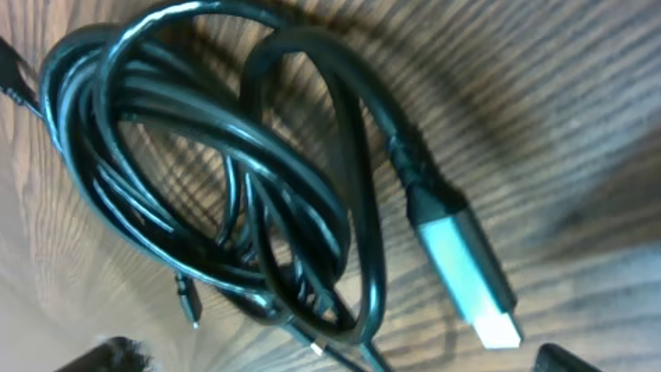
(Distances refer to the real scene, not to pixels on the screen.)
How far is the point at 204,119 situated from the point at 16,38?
12.3 cm

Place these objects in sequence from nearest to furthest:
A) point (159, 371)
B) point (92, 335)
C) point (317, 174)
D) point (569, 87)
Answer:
point (569, 87) → point (317, 174) → point (159, 371) → point (92, 335)

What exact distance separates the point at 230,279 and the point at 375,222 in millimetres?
79

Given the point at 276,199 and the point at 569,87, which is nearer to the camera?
the point at 569,87

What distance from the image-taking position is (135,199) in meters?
0.148

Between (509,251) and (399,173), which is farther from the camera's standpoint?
(509,251)

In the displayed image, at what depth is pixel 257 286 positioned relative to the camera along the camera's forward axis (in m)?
0.146

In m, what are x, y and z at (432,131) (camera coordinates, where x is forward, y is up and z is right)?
(0.097, 0.012, 0.022)

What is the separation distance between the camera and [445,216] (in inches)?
2.92

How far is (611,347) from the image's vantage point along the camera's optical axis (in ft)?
0.360

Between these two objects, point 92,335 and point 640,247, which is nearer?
point 640,247

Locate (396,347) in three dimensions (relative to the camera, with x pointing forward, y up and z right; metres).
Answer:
(0.173, -0.063, 0.026)

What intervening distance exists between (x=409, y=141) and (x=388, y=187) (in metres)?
0.041

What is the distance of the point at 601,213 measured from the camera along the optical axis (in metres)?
0.087

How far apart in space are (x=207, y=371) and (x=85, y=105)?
33.1 cm

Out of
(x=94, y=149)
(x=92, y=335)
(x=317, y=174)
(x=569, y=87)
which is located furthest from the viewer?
(x=92, y=335)

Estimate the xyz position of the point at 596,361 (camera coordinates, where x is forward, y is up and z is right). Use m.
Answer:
(0.116, -0.047, 0.070)

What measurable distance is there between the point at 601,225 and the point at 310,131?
7.0 cm

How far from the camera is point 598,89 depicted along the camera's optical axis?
74mm

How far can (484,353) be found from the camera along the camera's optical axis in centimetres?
14.2

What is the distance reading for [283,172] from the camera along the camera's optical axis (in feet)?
0.330

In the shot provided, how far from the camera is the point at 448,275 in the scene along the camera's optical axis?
79mm
